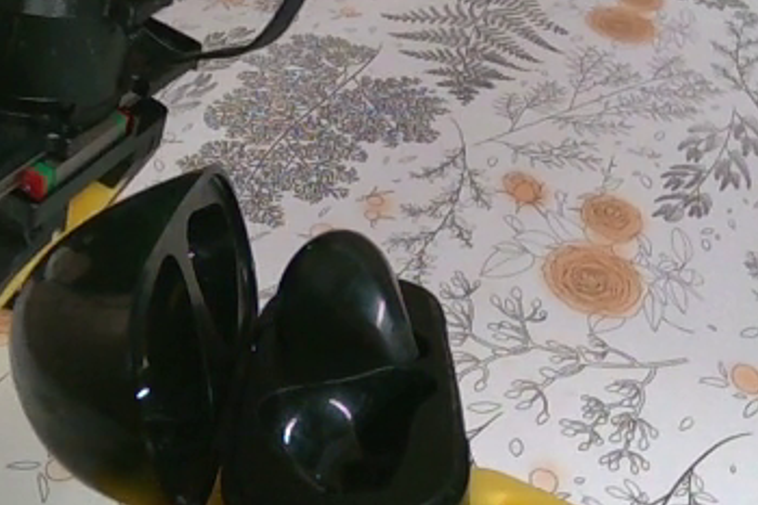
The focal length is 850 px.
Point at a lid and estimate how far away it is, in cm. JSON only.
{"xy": [154, 378], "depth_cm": 6.3}
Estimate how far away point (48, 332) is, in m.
0.07
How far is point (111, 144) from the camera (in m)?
0.25
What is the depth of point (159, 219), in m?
0.08
